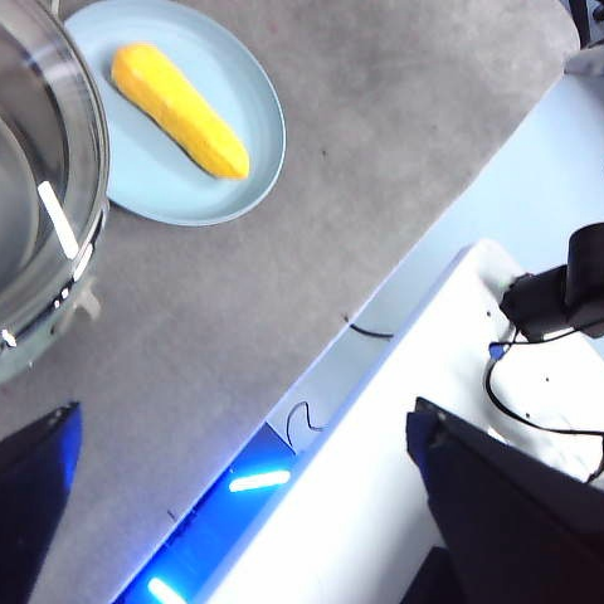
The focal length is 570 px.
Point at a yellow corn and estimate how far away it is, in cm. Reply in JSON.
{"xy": [179, 108], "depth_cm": 43.9}
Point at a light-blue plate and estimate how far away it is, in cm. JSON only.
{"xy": [251, 165], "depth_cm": 48.5}
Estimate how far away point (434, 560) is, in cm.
6.8
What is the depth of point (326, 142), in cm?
53.6
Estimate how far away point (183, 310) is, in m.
0.435
